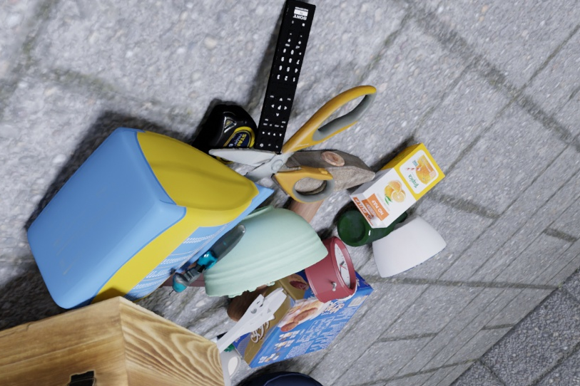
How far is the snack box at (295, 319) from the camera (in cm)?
108.0
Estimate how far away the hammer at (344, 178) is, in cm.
90.1
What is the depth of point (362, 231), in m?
0.981
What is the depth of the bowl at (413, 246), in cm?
107.2
